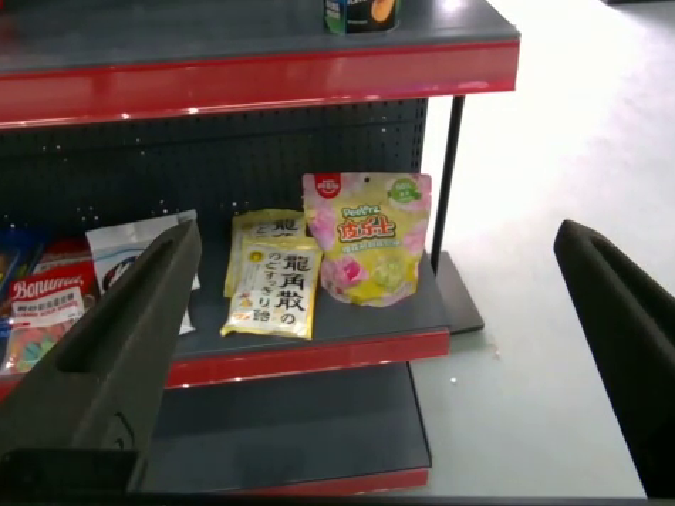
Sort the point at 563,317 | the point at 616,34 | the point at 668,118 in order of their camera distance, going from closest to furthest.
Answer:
the point at 563,317, the point at 668,118, the point at 616,34

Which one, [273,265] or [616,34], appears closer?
[273,265]

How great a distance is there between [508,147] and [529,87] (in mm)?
522

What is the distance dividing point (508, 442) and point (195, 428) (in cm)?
72.7

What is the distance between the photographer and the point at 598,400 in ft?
3.832

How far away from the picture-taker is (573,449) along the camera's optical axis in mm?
1092

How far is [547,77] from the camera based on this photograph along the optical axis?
2316mm

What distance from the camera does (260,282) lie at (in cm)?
73.0

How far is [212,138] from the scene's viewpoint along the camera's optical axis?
77.3 centimetres

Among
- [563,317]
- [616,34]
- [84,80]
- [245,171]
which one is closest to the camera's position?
[84,80]

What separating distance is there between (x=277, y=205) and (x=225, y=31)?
49.0cm

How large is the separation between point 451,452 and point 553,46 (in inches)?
92.94

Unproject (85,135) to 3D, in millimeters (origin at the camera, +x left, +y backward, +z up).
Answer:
(395, -736, 184)

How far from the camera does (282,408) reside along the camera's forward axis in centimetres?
108.2

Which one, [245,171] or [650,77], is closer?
[245,171]

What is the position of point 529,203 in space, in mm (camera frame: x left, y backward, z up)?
(-709, -1720, 180)

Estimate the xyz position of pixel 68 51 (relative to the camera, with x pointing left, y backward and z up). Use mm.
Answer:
(216, -376, 162)

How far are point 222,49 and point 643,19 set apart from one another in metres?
3.384

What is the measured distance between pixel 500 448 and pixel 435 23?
3.309ft

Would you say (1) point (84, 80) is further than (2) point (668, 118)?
No

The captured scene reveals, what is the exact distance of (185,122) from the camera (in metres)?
0.746

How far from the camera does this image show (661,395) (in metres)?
0.083

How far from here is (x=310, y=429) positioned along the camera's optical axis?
105.1cm
